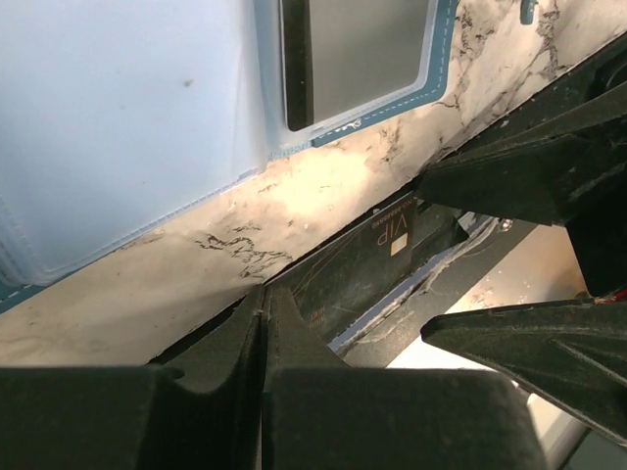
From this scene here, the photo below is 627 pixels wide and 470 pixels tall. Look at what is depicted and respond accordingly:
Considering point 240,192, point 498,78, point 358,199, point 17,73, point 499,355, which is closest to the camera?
point 17,73

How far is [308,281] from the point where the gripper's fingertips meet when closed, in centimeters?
2.1

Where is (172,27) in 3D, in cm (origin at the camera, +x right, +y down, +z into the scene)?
(-2.4, -3.6, 7.2)

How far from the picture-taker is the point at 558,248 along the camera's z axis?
412mm

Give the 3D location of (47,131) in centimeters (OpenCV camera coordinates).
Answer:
(-4.2, -1.6, 6.5)

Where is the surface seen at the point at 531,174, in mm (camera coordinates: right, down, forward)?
(86, -24, 173)

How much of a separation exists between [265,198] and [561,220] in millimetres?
142

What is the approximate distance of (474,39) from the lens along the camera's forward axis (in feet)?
0.53

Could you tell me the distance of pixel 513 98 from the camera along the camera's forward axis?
0.682 ft

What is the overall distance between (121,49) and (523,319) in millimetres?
123

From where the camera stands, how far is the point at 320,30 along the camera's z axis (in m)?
0.10

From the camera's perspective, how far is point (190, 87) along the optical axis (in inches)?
3.11

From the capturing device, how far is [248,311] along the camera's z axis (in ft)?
0.36

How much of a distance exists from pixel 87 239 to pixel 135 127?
0.075 feet

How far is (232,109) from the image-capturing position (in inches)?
3.48

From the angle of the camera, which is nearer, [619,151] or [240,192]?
[240,192]

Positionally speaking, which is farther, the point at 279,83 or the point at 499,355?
the point at 499,355

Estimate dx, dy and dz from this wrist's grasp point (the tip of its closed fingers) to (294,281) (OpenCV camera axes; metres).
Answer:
(0.009, -0.003, 0.009)

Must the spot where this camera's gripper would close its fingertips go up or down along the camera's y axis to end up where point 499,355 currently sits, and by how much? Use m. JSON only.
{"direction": "down", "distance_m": 0.019}

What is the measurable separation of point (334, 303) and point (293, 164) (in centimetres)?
7.6

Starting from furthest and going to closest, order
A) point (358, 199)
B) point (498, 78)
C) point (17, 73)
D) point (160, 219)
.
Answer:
point (498, 78) > point (358, 199) > point (160, 219) > point (17, 73)

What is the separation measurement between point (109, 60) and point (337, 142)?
82 mm

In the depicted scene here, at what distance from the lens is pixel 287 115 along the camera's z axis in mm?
106

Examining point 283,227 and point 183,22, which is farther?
point 283,227

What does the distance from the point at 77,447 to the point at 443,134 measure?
17.6cm

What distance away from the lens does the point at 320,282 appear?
6.67 inches

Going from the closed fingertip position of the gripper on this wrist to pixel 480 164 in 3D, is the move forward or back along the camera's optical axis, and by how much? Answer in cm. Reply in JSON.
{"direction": "forward", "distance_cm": 2.2}
